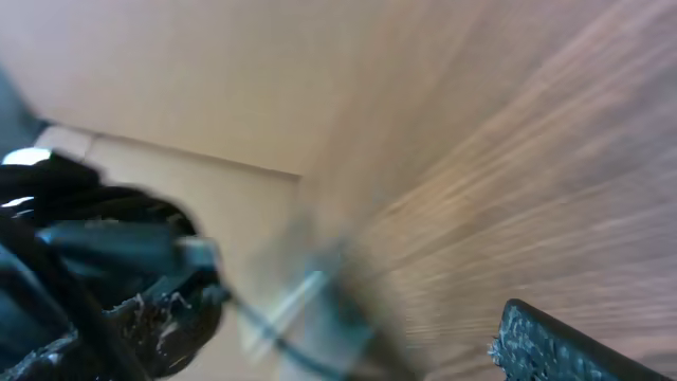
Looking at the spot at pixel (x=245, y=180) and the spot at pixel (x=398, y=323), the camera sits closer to the spot at pixel (x=398, y=323).
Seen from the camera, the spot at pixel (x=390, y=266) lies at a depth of 40.0 centimeters.
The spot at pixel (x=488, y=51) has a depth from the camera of 29.1 centimeters.
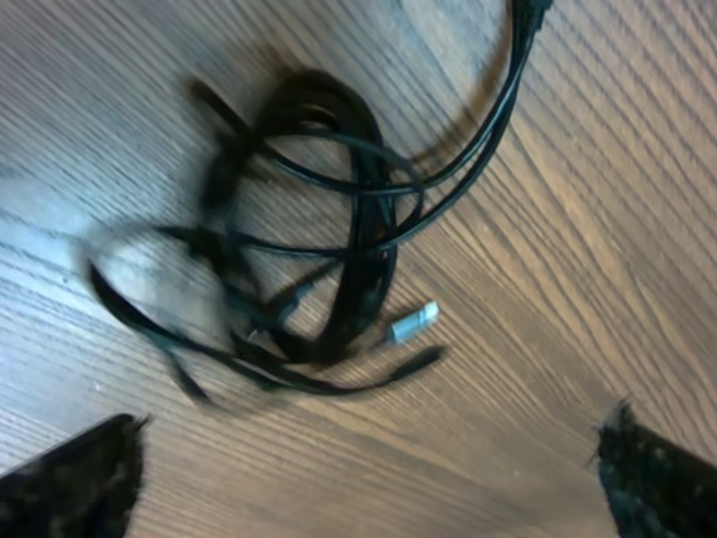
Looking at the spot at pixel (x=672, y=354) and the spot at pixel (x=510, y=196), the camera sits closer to the spot at pixel (x=510, y=196).
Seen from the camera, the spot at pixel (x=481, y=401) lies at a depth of 29.7 centimeters.
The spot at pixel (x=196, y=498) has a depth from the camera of 31.3 centimeters.
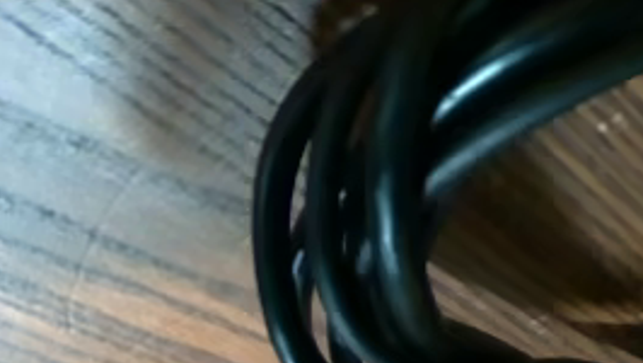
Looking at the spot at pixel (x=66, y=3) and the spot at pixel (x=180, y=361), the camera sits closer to the spot at pixel (x=66, y=3).
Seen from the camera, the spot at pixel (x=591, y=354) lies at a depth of 13.2 centimeters.
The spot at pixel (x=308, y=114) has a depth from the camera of 9.3 centimeters.
